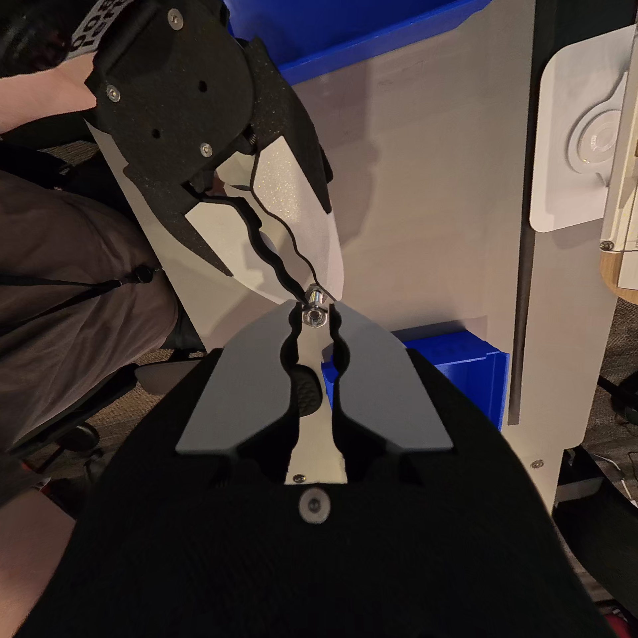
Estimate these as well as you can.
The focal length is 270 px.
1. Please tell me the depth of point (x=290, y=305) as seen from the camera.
It's roughly 12.2cm from the lens.
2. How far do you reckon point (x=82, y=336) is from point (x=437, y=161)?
Best guess: 57.0cm.
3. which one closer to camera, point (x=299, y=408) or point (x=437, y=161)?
Point (x=437, y=161) is closer.
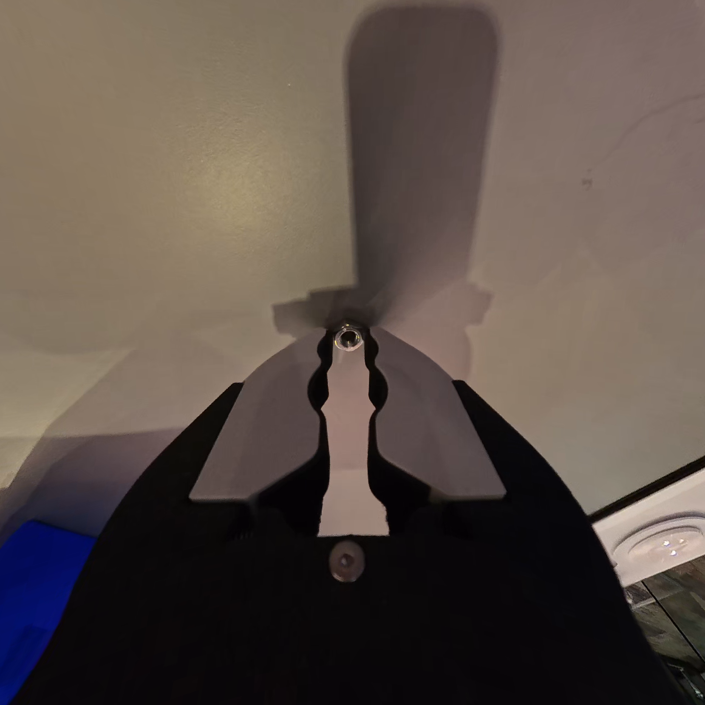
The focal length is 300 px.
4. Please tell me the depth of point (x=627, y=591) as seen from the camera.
It's roughly 247.1cm from the lens.
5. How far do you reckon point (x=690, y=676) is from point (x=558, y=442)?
Best guess: 606.4cm.
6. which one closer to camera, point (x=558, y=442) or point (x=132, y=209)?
Point (x=132, y=209) is closer.
